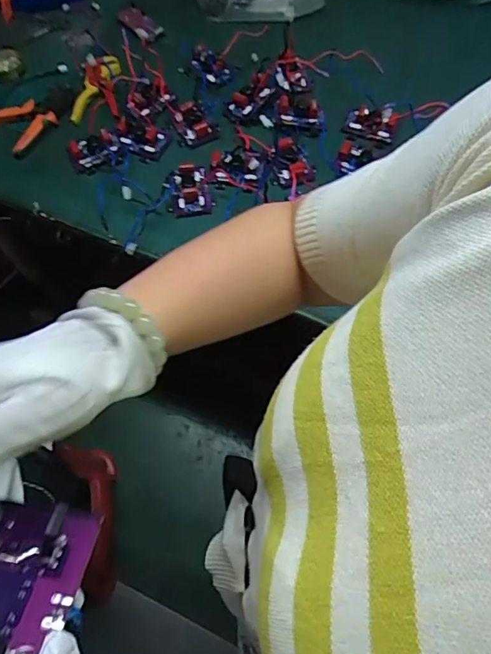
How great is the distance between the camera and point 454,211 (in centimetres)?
22.6

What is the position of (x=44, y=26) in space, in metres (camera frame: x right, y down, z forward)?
(-0.417, -0.622, 0.980)

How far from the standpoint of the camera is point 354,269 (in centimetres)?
33.0

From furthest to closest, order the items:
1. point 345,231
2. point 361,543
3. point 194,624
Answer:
point 194,624
point 345,231
point 361,543

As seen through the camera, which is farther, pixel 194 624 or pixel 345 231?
pixel 194 624

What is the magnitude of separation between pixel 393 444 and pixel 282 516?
2.96 inches

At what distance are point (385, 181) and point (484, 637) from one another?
225mm

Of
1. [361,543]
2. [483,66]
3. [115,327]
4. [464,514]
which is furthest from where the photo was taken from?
[483,66]

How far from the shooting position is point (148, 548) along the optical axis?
1212 millimetres

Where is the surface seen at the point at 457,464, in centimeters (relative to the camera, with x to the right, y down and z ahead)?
(8.3, 5.3, 19.7)

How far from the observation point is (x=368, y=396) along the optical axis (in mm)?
238

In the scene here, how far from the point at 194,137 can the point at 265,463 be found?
74.3 cm

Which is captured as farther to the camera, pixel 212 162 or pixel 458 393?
pixel 212 162

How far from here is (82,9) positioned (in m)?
1.029

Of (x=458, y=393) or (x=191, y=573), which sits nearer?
(x=458, y=393)

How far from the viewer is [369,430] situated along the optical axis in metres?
0.233

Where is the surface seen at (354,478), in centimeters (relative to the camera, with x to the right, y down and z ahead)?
(5.0, 7.0, 23.3)

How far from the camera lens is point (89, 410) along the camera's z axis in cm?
24.0

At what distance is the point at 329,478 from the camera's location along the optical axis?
24.4cm

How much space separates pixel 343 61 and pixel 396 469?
0.885 metres

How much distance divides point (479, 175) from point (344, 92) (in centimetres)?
81.7

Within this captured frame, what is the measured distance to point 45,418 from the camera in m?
0.217
